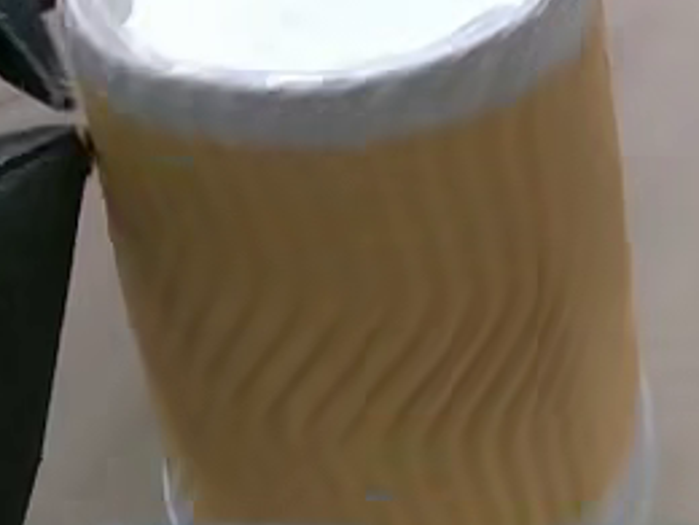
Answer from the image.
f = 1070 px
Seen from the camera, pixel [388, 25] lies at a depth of 9.7 centimetres.
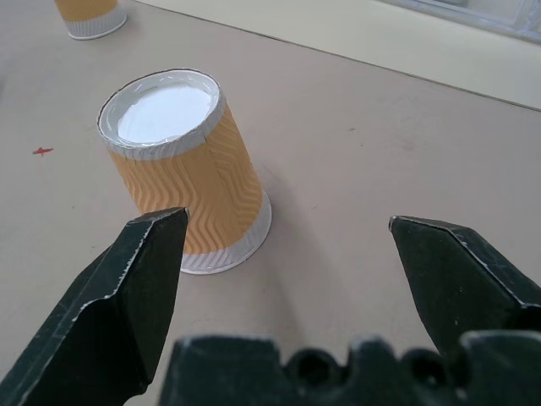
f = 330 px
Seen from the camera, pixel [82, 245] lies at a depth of 20.2 centimetres.
